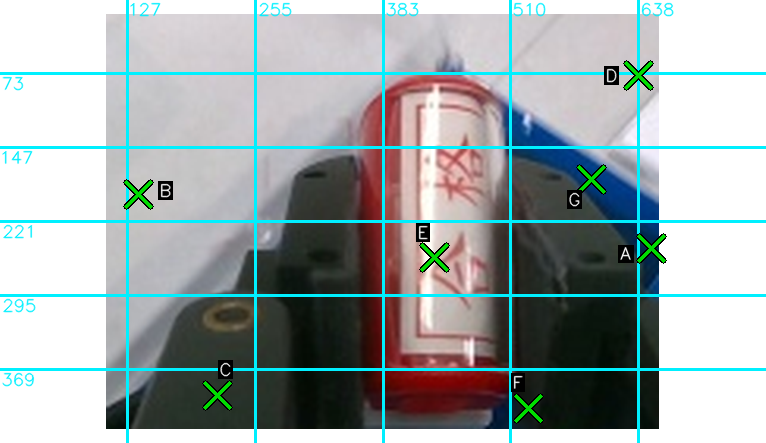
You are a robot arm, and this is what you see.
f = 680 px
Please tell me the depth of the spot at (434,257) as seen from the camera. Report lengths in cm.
Its depth is about 9.8 centimeters.
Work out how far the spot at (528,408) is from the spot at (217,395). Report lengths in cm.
About 4.6 centimeters, straight-line.
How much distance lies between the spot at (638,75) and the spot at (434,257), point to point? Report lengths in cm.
It comes to 13.1 centimeters.
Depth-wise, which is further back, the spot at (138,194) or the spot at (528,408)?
The spot at (138,194), I'd say.
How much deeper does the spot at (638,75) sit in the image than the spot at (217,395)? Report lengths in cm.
The spot at (638,75) is 13.6 centimeters farther back.
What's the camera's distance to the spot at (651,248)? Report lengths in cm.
Around 16.2 centimeters.
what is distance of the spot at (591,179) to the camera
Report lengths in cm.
About 16.9 centimeters.
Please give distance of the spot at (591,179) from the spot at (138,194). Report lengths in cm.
11.7 centimeters or so.
